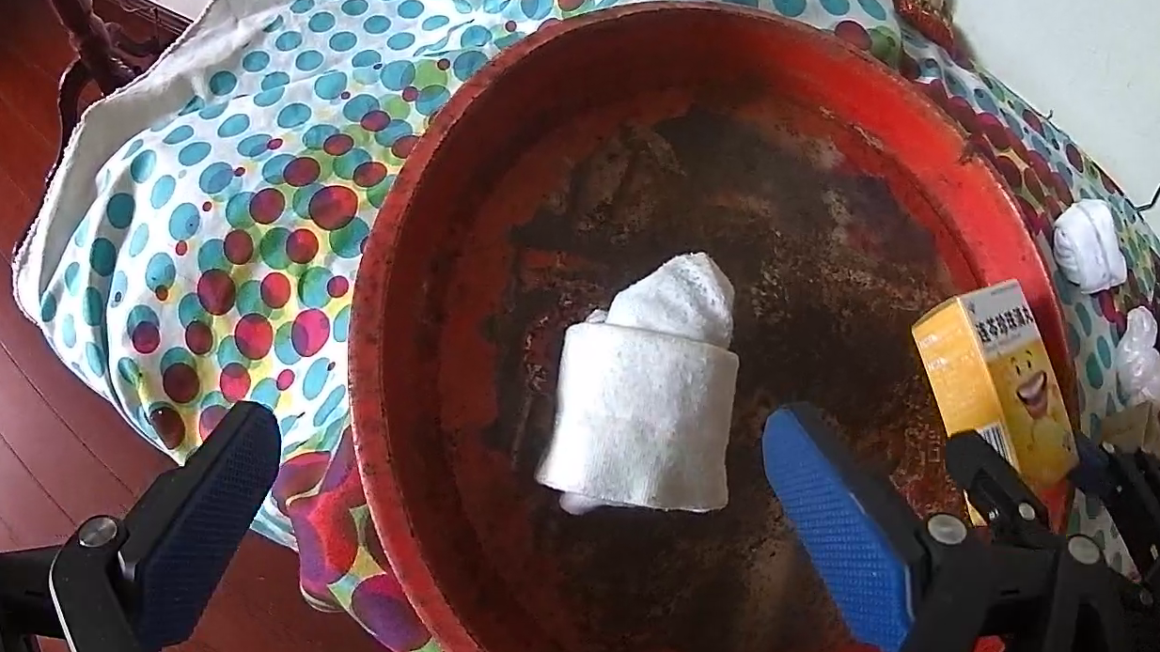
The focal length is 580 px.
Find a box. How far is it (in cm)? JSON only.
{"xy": [995, 383], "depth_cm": 17.5}
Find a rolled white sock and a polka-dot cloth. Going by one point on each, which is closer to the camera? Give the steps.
Rolled white sock: at (643, 402), depth ≈ 15.0 cm
Polka-dot cloth: at (262, 167), depth ≈ 33.5 cm
Depths: 15.0 < 33.5
Answer: rolled white sock
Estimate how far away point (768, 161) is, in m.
0.258
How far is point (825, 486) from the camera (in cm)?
8.1
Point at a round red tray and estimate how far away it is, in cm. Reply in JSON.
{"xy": [413, 186], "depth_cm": 18.2}
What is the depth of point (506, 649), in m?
0.139
